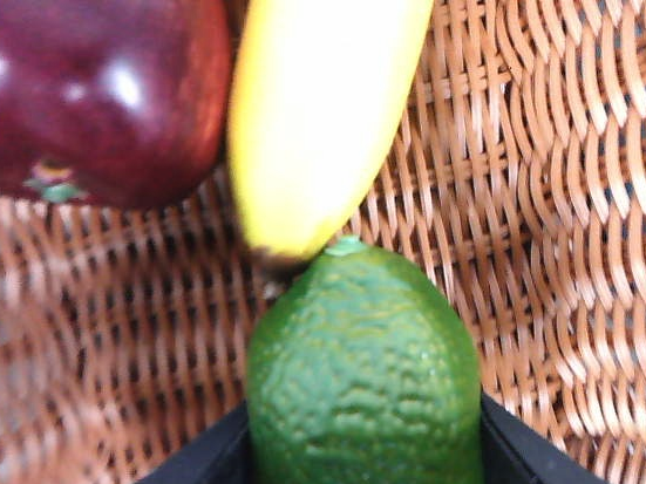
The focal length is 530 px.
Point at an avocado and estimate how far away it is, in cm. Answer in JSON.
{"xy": [367, 410], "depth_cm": 8.7}
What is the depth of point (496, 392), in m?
0.16
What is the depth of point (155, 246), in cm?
15.2
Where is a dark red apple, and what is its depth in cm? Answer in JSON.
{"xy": [103, 95], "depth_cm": 9.5}
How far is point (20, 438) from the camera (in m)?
0.13
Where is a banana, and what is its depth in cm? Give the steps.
Location: (307, 118)
Edge pixels: (230, 108), (392, 143)
Apparent size = sqrt((392 - 230)^2 + (143 - 108)^2) = 166 px
True size ≈ 3.7 cm
Depth = focal length * true size / apparent size = 530 * 3.7 / 166 = 11.8 cm
